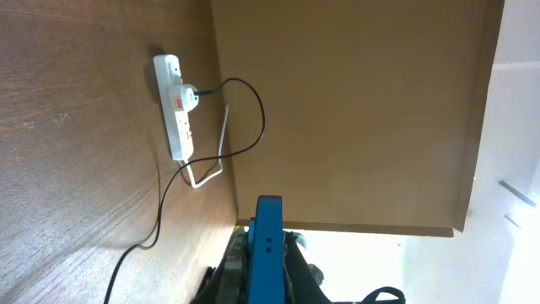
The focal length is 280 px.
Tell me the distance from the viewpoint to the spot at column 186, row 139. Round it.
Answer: About 57 centimeters from the camera.
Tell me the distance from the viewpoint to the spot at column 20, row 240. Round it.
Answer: About 26 centimeters from the camera.
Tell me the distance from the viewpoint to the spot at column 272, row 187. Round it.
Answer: About 100 centimeters from the camera.
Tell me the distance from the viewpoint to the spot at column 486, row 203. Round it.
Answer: About 255 centimeters from the camera.
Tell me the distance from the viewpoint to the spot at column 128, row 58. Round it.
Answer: About 43 centimeters from the camera.
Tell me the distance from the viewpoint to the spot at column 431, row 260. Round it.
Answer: About 289 centimeters from the camera.
